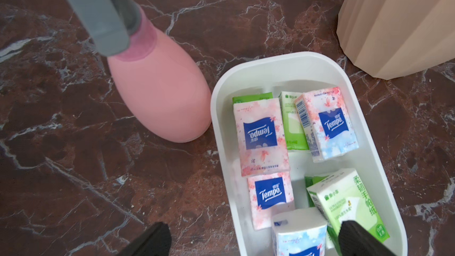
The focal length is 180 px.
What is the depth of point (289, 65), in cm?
22.1
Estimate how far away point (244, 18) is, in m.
0.289
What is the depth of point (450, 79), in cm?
31.4
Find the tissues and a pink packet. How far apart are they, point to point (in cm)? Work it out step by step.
Tissues: at (261, 136), depth ≈ 19.0 cm
Pink packet: at (299, 246), depth ≈ 17.7 cm
Offset across the image ≈ 10.8 cm
Depth offset = 19.0 − 17.7 = 1.3 cm
Distance = √(offset across the image² + depth offset²) = √(10.8² + 1.3²) = 10.9 cm
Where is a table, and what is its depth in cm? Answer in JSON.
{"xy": [82, 164], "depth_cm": 21.7}
